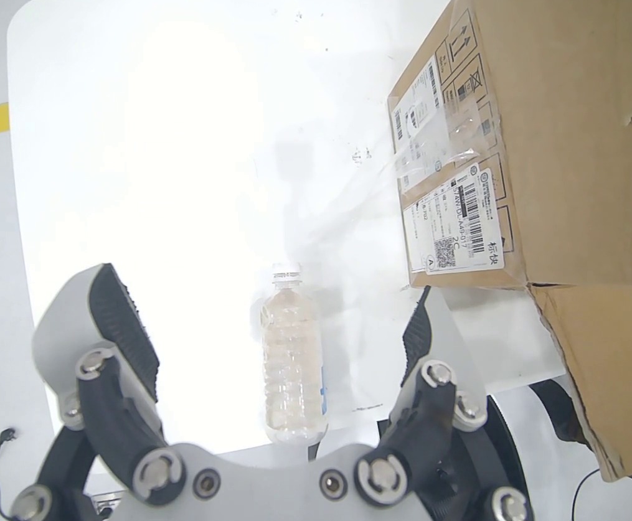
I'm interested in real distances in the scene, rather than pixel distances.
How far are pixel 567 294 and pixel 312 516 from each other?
0.776 ft

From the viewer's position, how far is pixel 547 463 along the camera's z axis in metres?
0.722

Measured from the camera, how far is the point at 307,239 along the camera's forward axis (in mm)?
355

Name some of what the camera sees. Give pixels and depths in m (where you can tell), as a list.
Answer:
- cardboard box [557, 129]: 0.178 m
- clear bottle [292, 371]
- table [133, 129]: 0.323 m

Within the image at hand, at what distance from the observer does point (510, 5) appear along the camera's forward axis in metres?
0.192

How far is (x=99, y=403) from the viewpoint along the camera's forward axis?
6.3 centimetres

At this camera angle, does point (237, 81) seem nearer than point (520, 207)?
No

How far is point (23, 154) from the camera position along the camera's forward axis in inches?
11.61

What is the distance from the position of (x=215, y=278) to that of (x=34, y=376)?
3.163ft

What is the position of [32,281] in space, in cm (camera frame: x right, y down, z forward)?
(-32.4, 2.3, 28.8)

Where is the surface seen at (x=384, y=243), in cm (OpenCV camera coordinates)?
(8.1, -2.0, 37.2)

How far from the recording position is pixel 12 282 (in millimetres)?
796

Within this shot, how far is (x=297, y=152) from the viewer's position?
36.0 centimetres

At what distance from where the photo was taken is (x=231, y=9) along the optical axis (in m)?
0.357

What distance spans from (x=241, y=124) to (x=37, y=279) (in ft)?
0.981

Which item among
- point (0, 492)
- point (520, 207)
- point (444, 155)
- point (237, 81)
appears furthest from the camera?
point (0, 492)

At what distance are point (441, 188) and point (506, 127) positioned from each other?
0.276ft

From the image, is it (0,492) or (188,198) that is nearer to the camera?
(188,198)
